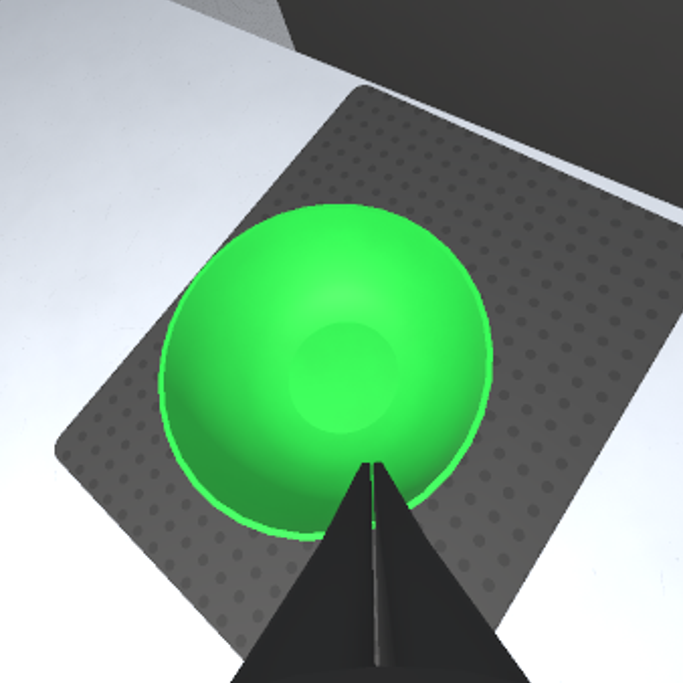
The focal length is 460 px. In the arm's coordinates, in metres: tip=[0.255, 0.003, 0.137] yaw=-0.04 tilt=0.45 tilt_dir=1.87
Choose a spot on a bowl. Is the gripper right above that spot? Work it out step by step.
Bowl: at (324, 366)
Going straight down, the gripper lands at: (398, 480)
Error right in the picture ≈ -0.049 m
Error up in the picture ≈ 0.072 m
Picture right, in the arm's axes = (cos(yaw), sin(yaw)) = (cos(-0.04), sin(-0.04)) = (0.999, -0.040)
Picture up, in the arm's axes = (-sin(yaw), cos(yaw)) = (0.040, 0.999)
Move = error right × picture right + error up × picture up = -0.049 × (0.999, -0.040) + 0.072 × (0.040, 0.999) = (-0.046, 0.074) m
Goal = tip + move = (0.255, 0.003) + (-0.046, 0.074) = (0.209, 0.077) m
Distance to move = √((-0.046)² + 0.074²) = 0.087 m
Lined up (within 0.02 m)? 0.087 ≥ 0.02, so no
